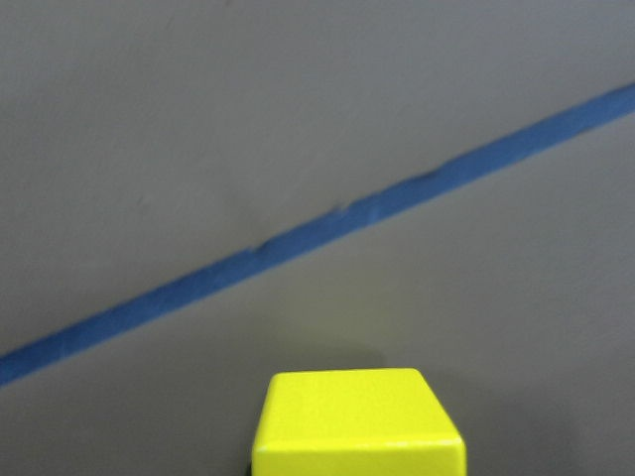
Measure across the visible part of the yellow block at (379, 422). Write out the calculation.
True span ≈ 4.9 cm
Edges: (260, 422), (451, 422)
Apparent span = 451 − 260 = 191 px
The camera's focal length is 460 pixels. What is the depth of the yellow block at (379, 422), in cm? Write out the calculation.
Depth = focal length × true span / apparent span = 460 × 4.9 / 191 = 11.8 cm
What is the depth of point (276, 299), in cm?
16.0
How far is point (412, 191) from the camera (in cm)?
15.9
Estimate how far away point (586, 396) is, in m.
0.165
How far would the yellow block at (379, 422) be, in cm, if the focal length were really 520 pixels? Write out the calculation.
Depth = focal length × true span / apparent span = 520 × 4.9 / 191 = 13.3 cm
